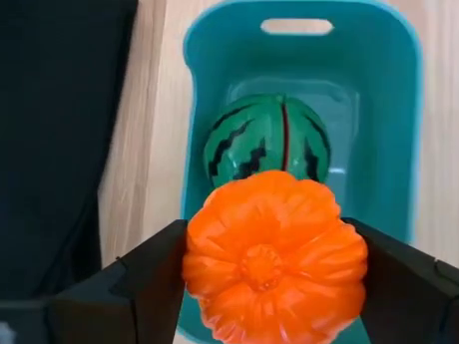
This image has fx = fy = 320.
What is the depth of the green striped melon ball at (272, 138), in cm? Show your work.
True size ≈ 5.4 cm
Edges: (207, 142), (327, 136)
Size in pixels = √((327 - 207)² + (142 - 136)²) = 120 px
Depth = focal length × true size / size in pixels = 320 × 5.4 / 120 = 14.4 cm
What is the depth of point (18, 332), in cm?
3.5
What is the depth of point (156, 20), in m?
0.207
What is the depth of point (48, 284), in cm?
18.4
